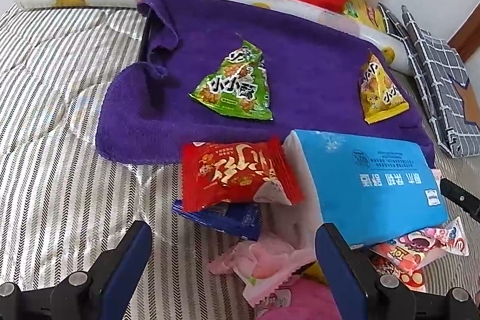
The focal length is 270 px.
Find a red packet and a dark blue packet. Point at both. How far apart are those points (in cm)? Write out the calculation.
Red packet: at (237, 173), depth ≈ 15.5 cm
Dark blue packet: at (224, 214), depth ≈ 15.5 cm
Difference across the image ≈ 2.6 cm
Depth difference = 15.5 - 15.5 = 0.0 cm
Straight-line distance = √(difference across the image² + depth difference²) = √(2.6² + 0.0²) = 2.6 cm
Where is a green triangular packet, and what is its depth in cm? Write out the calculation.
Position in the image: (235, 86)
Opposite edges: (219, 67), (271, 120)
Apparent size = √((271 - 219)² + (120 - 67)²) = 74 px
True size ≈ 6.2 cm
Distance = focal length · true size / apparent size = 270 · 6.2 / 74 = 22.6 cm
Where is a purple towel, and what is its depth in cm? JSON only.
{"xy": [294, 42], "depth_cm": 33.7}
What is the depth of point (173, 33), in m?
0.253
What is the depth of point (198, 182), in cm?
15.8
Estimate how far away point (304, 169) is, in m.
0.166
